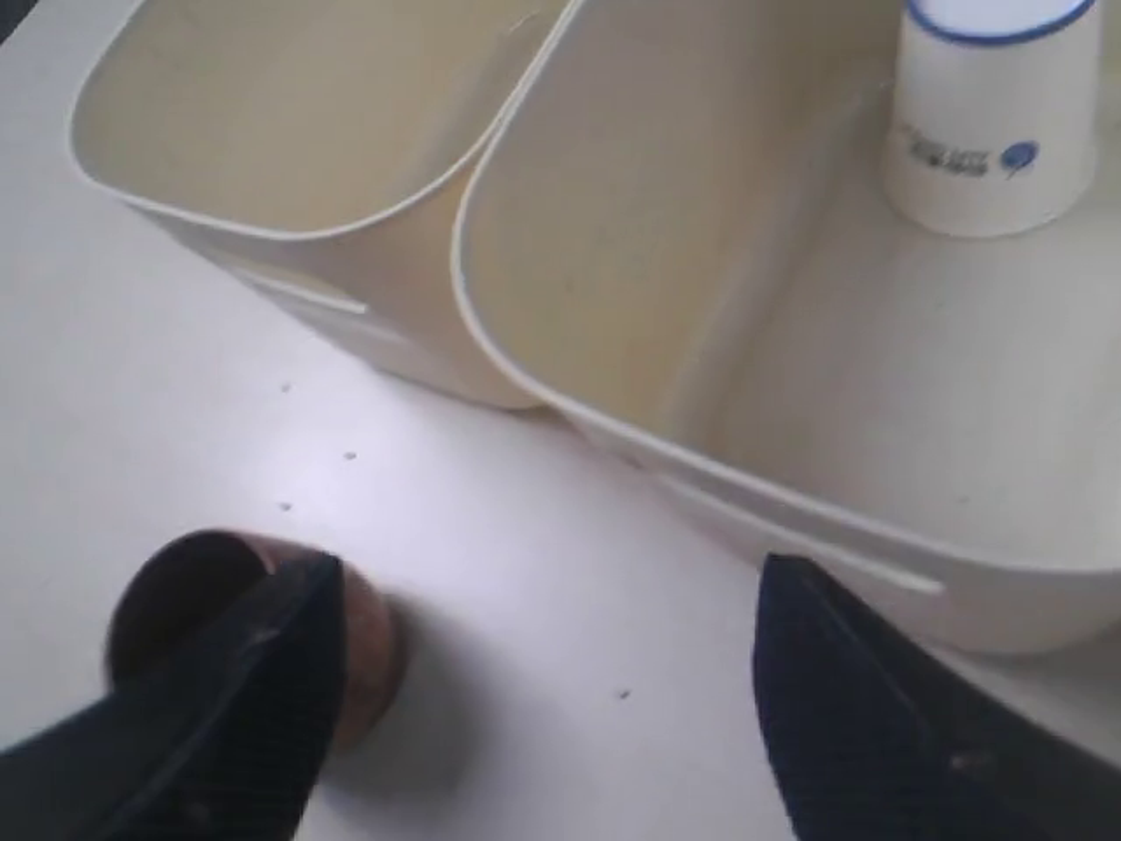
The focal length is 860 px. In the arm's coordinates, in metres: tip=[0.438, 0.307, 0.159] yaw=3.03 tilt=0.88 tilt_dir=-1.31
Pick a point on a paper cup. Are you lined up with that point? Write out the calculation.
Paper cup: at (990, 156)
Going straight down, the gripper lands at: (774, 716)
Offset right in the image: about 0.090 m
Offset up in the image: about 0.166 m
Image right, in the arm's axes = (cos(yaw), sin(yaw)) = (cos(3.03), sin(3.03)) = (-0.994, 0.111)
Image up, in the arm's axes = (-sin(yaw), cos(yaw)) = (-0.111, -0.994)
Move = offset right * image right + offset up * image up = 0.090 * (-0.994, 0.111) + 0.166 * (-0.111, -0.994) = (-0.108, -0.155) m
Goal = tip + move = (0.438, 0.307) + (-0.108, -0.155) = (0.330, 0.152) m
Distance to move = sqrt((-0.108)^2 + (-0.155)^2) = 0.189 m
Lined up (within 0.02 m)? 0.189 >= 0.02, so no
